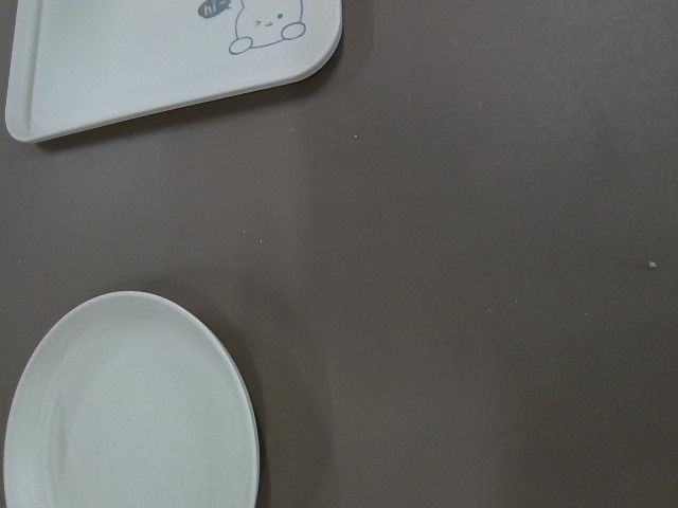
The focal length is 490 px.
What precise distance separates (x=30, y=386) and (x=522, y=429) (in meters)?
0.321

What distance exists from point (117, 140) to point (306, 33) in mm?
170

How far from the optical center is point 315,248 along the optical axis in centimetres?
30.1

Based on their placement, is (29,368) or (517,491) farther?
(29,368)

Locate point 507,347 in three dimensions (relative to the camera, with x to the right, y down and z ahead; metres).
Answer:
(0.086, 0.049, 0.251)

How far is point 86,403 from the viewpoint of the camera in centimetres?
34.2

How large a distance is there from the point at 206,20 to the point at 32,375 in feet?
0.927

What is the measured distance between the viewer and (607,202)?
0.244m

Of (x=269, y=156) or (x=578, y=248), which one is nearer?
(x=578, y=248)

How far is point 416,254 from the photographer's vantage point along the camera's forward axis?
10.88 inches

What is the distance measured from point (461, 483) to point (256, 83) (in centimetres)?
26.8

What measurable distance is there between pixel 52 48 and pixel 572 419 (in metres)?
0.484

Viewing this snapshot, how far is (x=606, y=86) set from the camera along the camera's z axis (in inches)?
9.95

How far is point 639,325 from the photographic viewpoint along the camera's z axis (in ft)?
0.757

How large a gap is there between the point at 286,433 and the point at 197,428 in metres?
0.061

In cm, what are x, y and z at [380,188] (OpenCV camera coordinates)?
(2.4, -3.8, 29.1)

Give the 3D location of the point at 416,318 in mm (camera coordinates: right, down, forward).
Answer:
(42, 36, 271)

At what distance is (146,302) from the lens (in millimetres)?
308

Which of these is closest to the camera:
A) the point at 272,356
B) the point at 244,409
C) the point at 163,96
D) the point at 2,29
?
the point at 244,409

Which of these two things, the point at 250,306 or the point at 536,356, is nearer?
the point at 536,356

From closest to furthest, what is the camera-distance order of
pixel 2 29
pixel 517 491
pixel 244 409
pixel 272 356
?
pixel 517 491
pixel 244 409
pixel 272 356
pixel 2 29

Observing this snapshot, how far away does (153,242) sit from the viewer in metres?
0.349

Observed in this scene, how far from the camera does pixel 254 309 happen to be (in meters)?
0.309
